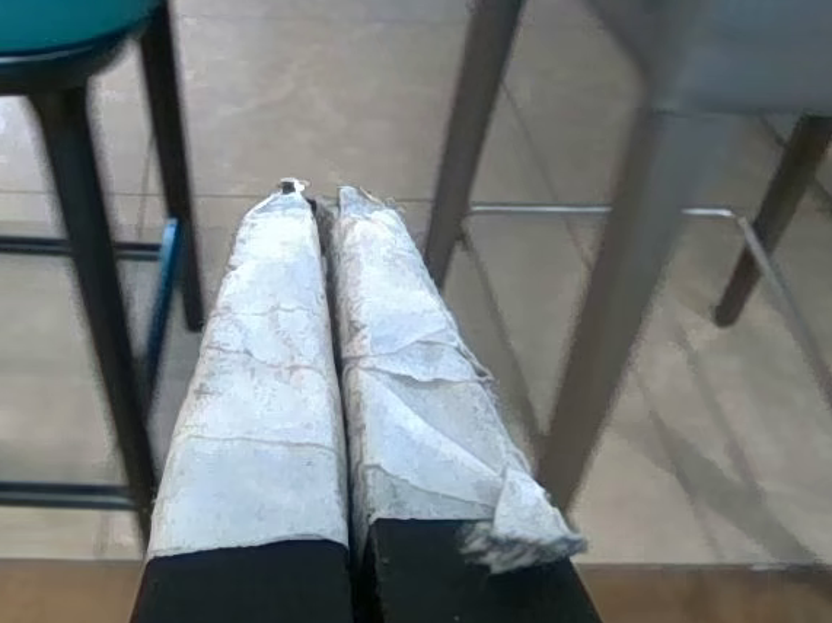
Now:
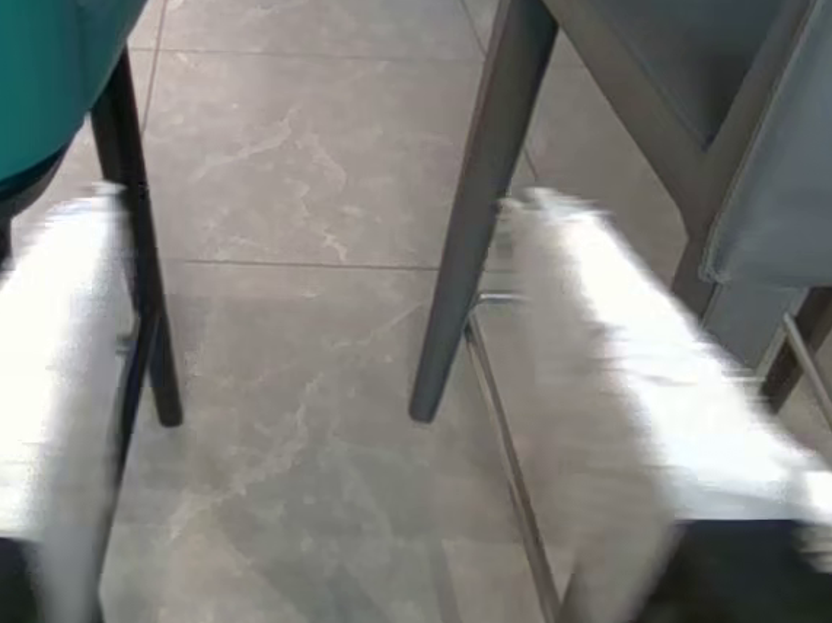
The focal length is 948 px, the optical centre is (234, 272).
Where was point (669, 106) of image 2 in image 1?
out of view
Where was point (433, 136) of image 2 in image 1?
[426, 87]
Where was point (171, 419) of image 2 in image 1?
[195, 326]
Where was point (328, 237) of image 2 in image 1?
[332, 175]
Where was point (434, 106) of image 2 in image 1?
[426, 62]
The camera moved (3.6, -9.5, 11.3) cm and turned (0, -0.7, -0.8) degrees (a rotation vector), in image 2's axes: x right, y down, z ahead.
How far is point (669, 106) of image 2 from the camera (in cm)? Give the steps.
Match in image 1: out of view, so can't triangulate
Depth by eye ≈ 46.7 cm
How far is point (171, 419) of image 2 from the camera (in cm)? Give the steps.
Match in image 1: (195, 326)
Lens distortion: small
Corrected for the turn = (195, 326) rotated by (0, 0.7, 0.8) degrees = (206, 326)
Shift in y = 326 − 419 = -93 px
Pixels from centre = 326 − 272 = 54 px
Depth = (focal length × move down − pixels from centre × move ahead) / shift = (948 × (-9.5) − 54 × 11.3) / (-93) = (-9006 − 610.2) / (-93) = -9616.2 / (-93) = 103.4 cm
